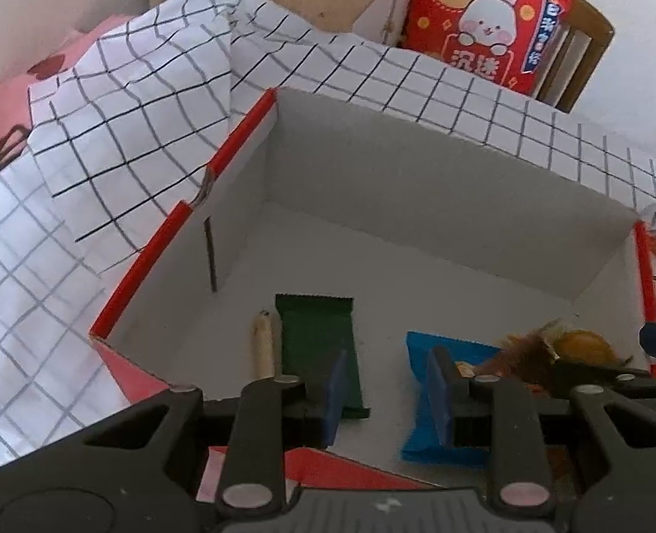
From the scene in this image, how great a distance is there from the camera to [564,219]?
30.9 centimetres

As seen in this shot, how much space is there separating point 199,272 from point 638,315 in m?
0.275

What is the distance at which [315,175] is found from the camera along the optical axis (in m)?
0.353

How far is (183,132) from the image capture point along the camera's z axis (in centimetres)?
42.4

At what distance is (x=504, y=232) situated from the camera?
13.24 inches

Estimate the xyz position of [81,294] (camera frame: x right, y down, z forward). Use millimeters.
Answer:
(-184, 22, 317)

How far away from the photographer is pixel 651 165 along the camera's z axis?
514mm

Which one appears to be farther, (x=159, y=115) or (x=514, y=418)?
(x=159, y=115)

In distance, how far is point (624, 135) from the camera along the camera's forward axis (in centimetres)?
109.9

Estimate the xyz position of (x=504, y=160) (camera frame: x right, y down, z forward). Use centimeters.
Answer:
(11.8, -7.2, 29.8)

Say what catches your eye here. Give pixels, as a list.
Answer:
- green packet [316,341]
- blue packet [422,429]

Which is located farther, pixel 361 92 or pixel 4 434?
pixel 361 92

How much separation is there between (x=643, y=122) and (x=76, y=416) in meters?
1.379

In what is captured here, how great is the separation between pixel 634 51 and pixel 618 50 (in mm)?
46

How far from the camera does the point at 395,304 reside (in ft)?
1.124

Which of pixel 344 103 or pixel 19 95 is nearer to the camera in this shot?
pixel 344 103

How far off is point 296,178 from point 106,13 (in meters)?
0.478

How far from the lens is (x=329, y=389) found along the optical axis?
0.109 metres
